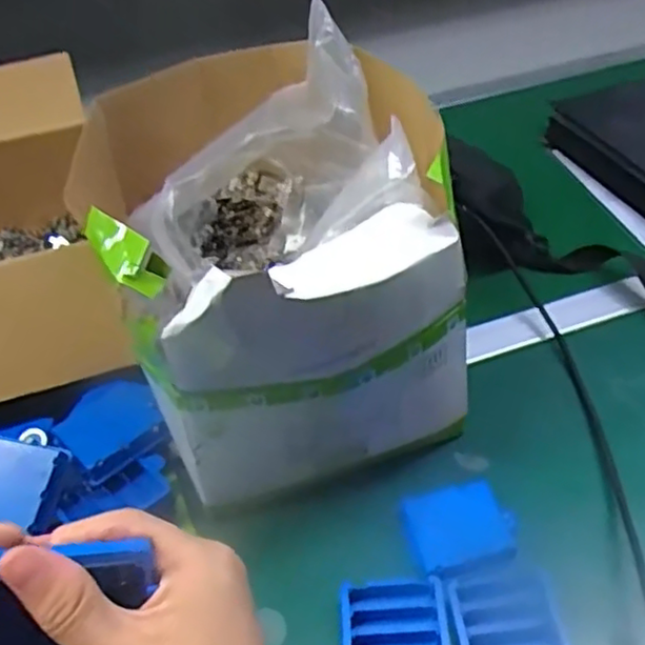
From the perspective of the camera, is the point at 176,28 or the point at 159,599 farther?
the point at 176,28

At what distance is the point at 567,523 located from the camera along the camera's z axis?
0.504 m

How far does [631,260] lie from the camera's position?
2.188 ft

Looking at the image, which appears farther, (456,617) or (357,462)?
(357,462)

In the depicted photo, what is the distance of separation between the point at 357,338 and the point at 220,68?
264mm

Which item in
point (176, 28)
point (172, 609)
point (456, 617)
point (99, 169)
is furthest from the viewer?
point (176, 28)

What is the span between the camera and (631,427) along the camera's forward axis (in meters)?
0.554

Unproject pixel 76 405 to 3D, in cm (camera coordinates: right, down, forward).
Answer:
(-19.7, 6.7, 58.9)

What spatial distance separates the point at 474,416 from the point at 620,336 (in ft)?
0.517

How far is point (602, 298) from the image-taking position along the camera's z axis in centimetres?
66.1

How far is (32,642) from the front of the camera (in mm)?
275

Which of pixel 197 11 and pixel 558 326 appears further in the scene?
pixel 197 11

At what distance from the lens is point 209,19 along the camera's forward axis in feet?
5.146

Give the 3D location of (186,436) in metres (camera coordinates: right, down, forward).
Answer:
(-0.089, 0.075, 0.480)

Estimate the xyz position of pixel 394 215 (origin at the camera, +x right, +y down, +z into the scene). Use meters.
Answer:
(0.044, -0.066, 0.449)

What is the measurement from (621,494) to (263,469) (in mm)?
255

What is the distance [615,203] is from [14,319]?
61.6 cm

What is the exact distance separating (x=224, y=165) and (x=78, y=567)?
13.56 inches

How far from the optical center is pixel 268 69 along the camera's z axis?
23.56 inches

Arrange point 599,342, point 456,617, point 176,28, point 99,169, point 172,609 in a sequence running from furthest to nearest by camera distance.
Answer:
point 176,28 > point 599,342 > point 99,169 > point 456,617 > point 172,609

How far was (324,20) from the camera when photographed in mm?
516

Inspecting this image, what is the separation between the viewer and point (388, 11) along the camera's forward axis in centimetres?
195.1

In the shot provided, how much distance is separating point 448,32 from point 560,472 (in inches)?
70.79
